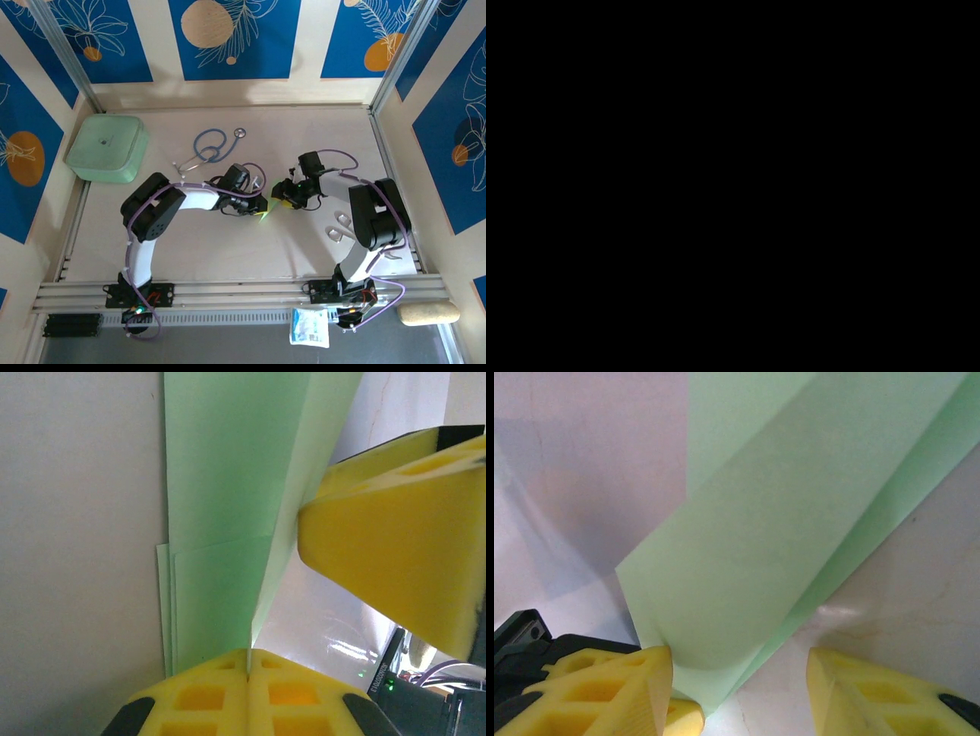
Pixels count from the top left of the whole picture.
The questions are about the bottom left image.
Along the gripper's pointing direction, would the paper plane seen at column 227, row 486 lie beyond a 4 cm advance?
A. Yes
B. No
B. No

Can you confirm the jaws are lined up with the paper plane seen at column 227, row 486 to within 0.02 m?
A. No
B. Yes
A. No

